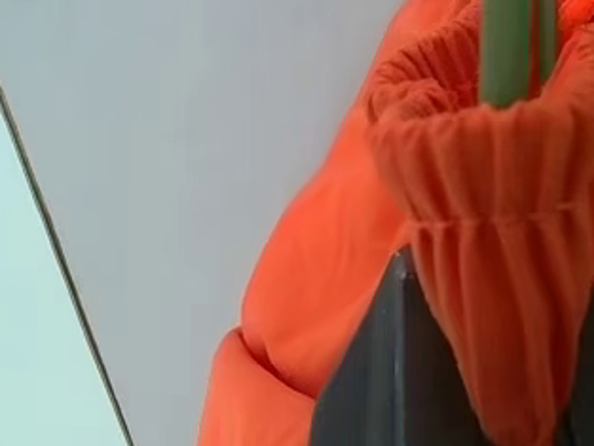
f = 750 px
Let me know the depth of point [107, 175]. [mm] It's 277 mm away.
Find the real distance, not the image one, between point [31, 38] and point [107, 175]. [mm] About 68 mm.
Please tell me the depth of point [31, 38] as seen from the camera. [mm] 301 mm, roughly.
Do you think point [458, 249] or point [143, 59] is closer to the camera? Point [458, 249] sits closer.
